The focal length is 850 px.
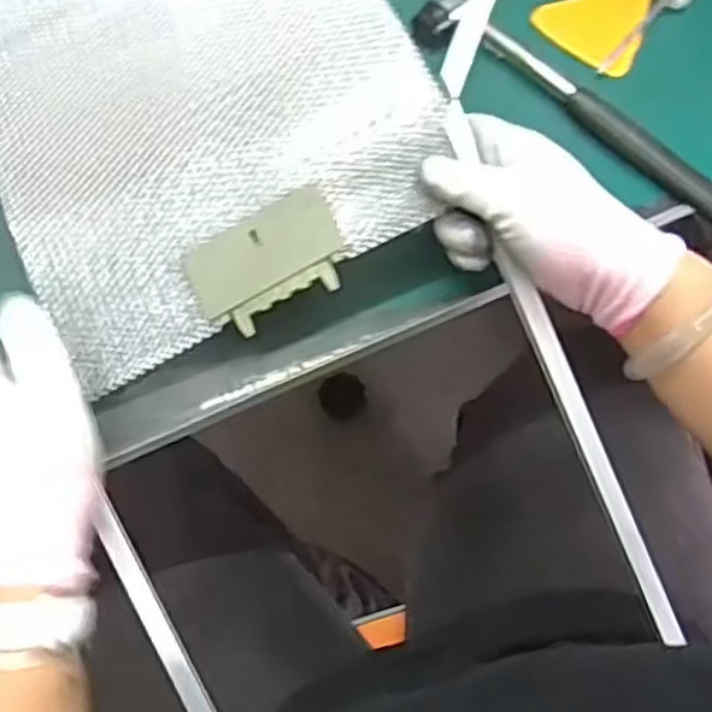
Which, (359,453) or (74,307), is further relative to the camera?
(359,453)

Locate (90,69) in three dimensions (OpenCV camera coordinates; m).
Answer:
(-0.161, -0.174, 0.521)

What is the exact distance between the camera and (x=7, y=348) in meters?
0.392

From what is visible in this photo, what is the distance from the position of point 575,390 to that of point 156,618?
25.8cm

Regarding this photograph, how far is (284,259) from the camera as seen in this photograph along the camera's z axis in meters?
0.457

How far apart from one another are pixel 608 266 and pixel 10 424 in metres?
0.295

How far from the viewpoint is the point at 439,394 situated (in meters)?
1.154

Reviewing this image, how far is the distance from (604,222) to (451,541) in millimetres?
323

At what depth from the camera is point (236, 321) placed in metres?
0.458

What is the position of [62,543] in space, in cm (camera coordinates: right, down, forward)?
(-13.5, 8.6, 38.9)

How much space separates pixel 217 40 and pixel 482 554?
41.3 cm

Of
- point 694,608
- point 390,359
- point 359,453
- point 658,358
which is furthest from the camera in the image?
point 390,359

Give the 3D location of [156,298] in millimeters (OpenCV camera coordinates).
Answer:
(-110, -32, 468)

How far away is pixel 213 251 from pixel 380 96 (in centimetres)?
12.3

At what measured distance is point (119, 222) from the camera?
484 mm

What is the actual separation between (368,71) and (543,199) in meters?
0.123

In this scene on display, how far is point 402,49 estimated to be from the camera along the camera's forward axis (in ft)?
1.529

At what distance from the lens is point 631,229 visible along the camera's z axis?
0.431m

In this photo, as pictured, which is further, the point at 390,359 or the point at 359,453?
the point at 390,359

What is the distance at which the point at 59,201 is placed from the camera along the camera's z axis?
0.495 metres

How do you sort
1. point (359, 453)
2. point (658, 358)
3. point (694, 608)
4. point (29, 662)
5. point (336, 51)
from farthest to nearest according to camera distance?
point (359, 453), point (694, 608), point (336, 51), point (658, 358), point (29, 662)

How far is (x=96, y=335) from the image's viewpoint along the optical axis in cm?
46.7

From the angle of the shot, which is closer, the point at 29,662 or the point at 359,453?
the point at 29,662
